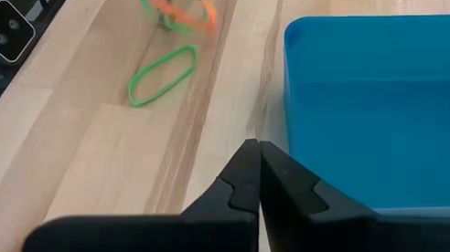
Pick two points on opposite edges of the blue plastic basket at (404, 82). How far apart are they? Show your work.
True size: about 13.3 cm
Opposite edges: (403, 17), (405, 207)
Size in pixels = sqrt((405 - 403)^2 + (207 - 17)^2) = 190 px
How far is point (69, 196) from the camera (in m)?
0.214
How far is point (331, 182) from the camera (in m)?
0.213
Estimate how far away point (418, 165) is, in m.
0.217
